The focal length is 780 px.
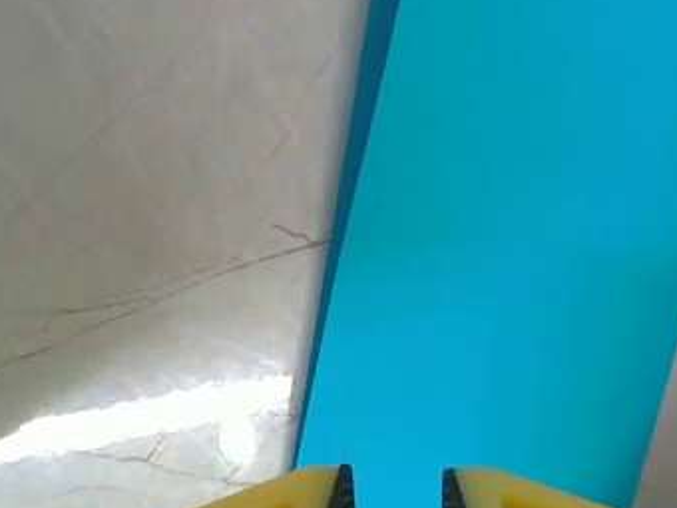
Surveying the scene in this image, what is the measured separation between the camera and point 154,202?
10.6 centimetres

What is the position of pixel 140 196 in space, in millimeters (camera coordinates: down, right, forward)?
(-8, -26, 105)

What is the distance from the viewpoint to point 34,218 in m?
0.10

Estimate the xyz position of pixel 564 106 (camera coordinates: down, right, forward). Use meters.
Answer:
(-0.027, 0.042, 0.141)

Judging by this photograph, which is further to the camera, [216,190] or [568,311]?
[568,311]

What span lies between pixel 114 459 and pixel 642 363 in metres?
0.12

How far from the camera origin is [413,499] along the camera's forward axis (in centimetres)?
14.9

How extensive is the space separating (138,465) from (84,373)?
0.058ft

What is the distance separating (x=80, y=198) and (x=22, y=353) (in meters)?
0.02

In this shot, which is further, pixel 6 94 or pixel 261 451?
pixel 261 451

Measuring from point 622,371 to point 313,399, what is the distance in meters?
0.08

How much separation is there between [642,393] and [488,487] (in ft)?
0.37

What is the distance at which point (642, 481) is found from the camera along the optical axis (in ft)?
0.64

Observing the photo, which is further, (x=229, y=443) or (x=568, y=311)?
(x=568, y=311)

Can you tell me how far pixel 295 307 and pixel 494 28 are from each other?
5.6 centimetres

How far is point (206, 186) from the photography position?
11.0cm

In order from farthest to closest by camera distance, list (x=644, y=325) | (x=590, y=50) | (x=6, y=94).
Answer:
(x=644, y=325)
(x=590, y=50)
(x=6, y=94)

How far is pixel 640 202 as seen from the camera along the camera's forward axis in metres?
0.16

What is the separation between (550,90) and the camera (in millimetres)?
138

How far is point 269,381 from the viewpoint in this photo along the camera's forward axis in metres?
0.12

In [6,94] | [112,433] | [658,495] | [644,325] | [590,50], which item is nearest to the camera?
[6,94]

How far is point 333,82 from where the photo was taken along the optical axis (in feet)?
0.38

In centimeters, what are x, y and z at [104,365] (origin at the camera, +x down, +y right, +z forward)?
(1.5, -3.2, 11.0)
